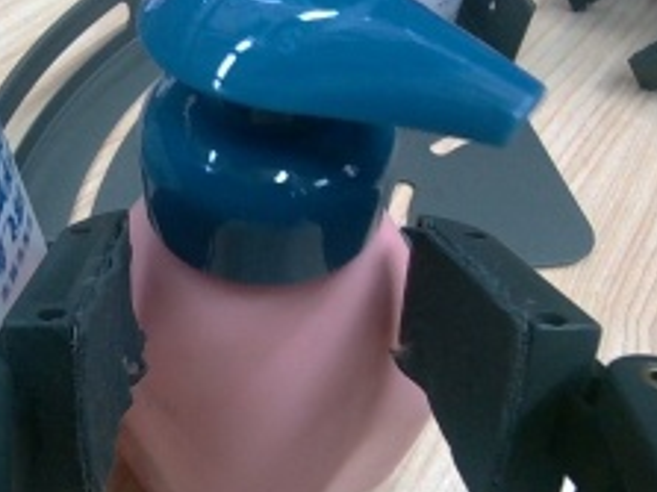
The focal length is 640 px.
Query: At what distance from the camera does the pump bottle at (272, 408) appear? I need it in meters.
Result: 0.101 m.
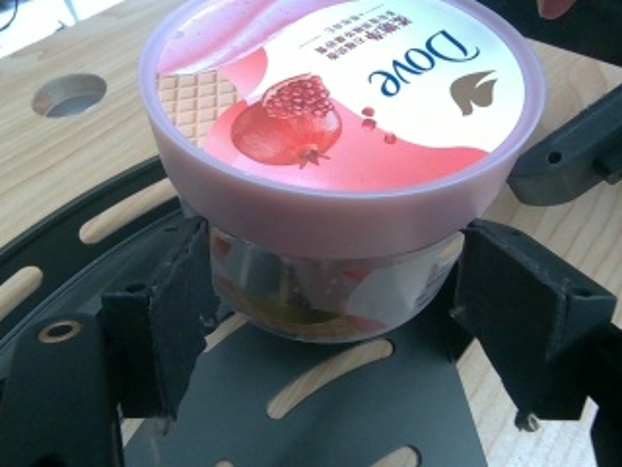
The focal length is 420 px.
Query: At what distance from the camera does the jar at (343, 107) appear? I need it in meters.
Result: 0.084 m.
